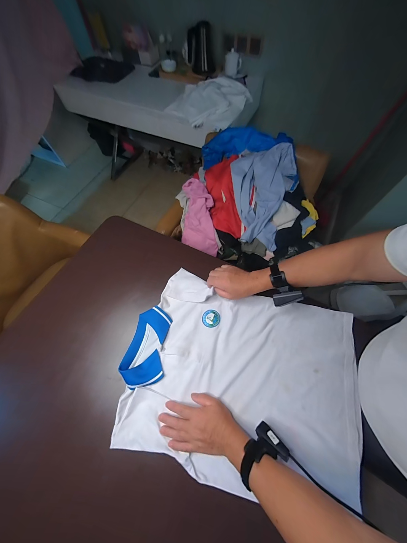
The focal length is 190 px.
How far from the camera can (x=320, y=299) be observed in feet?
1.887

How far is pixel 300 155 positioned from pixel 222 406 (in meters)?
0.995

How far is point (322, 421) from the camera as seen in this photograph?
45.0 centimetres

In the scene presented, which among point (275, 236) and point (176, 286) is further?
point (275, 236)

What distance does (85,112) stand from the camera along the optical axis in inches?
52.24

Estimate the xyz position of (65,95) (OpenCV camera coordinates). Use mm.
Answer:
(-931, -1184, 1297)

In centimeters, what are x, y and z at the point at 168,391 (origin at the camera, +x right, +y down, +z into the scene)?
(-9.0, 30.9, 49.6)

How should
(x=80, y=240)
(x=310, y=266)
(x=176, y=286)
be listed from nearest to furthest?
(x=310, y=266), (x=176, y=286), (x=80, y=240)

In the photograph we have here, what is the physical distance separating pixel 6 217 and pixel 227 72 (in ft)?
5.184

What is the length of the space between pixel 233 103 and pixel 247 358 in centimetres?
133.1

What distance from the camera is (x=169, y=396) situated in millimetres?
491

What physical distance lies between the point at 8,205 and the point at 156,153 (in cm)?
158.5

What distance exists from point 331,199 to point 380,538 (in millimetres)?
1844

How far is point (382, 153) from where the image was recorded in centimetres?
131.5

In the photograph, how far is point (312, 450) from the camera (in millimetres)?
428

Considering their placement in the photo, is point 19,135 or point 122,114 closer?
point 122,114

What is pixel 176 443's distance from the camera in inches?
17.18

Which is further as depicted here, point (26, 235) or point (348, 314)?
point (26, 235)

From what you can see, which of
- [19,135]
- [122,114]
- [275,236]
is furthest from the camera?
[19,135]

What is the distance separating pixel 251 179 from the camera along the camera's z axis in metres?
0.798

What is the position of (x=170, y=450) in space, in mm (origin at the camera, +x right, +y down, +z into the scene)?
(-75, 410, 441)

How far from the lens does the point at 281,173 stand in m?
0.821

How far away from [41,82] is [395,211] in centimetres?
245.3
